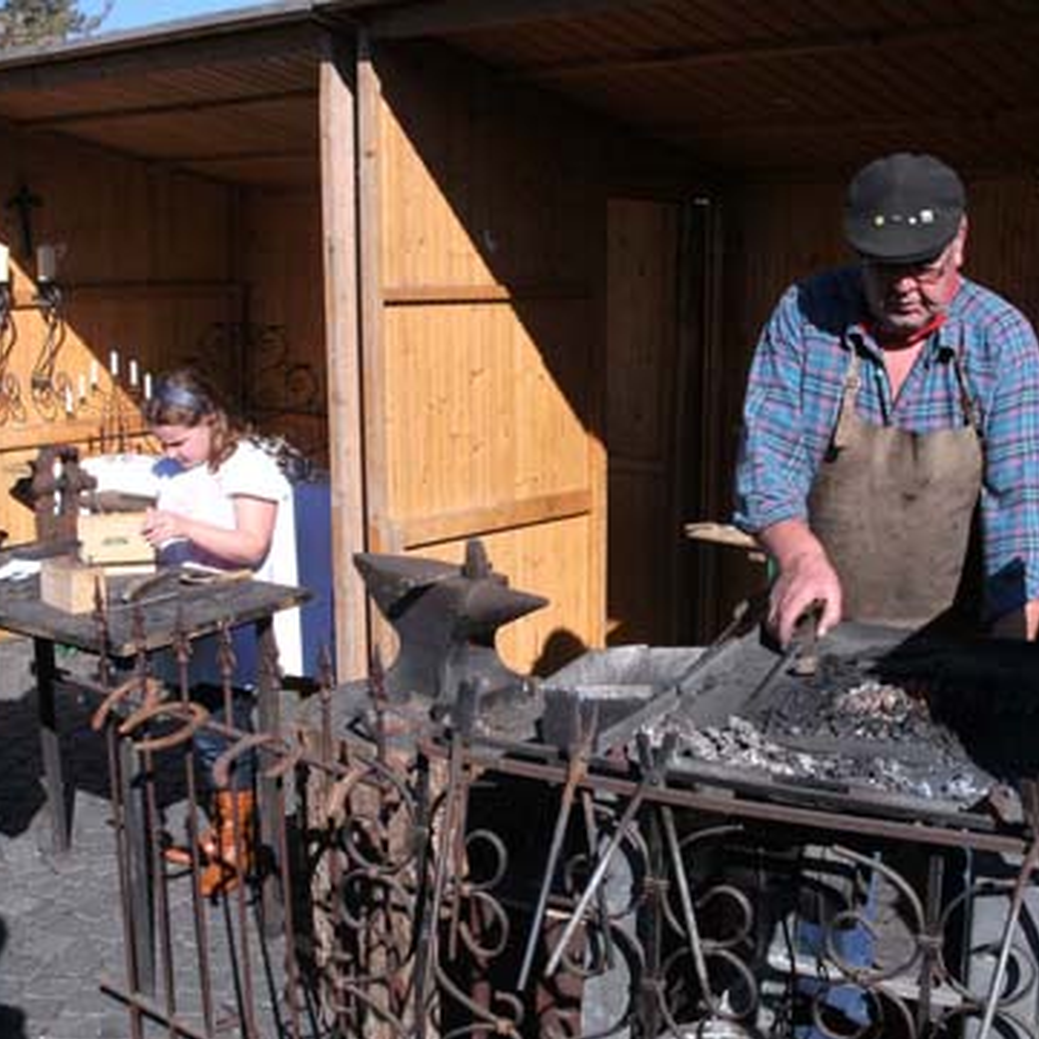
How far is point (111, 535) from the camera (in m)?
4.938
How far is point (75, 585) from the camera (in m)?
4.766
